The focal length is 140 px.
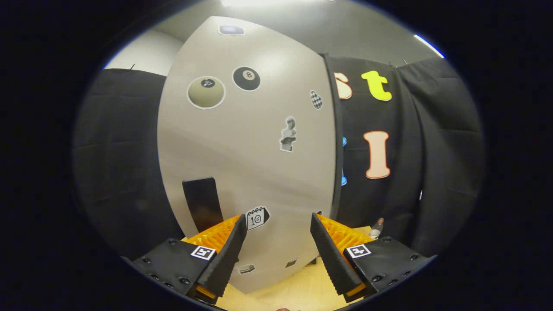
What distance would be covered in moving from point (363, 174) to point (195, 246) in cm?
89.0

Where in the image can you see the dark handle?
(203, 203)

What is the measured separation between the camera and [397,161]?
676mm

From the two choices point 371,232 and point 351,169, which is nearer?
point 371,232

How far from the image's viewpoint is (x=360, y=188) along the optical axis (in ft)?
2.508

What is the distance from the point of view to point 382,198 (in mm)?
725

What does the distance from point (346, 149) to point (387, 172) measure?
336 millimetres

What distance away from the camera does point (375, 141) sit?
717mm

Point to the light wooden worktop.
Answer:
[297,289]

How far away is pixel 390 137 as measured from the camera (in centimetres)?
68.1

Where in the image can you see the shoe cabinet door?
(246,151)

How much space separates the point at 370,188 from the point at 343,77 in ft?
2.805

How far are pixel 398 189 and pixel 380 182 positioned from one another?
17.5 centimetres

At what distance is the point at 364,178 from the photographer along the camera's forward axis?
0.754 meters

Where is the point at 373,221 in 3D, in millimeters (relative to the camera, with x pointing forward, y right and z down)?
(746, 656, 488)

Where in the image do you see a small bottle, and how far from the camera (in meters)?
[376,228], 0.521 meters

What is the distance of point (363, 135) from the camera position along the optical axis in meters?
0.737

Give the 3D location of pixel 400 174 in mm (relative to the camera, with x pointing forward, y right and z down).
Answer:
(671, 784, 101)

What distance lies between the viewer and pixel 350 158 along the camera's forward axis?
768 millimetres

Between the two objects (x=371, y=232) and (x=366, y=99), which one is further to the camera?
(x=366, y=99)
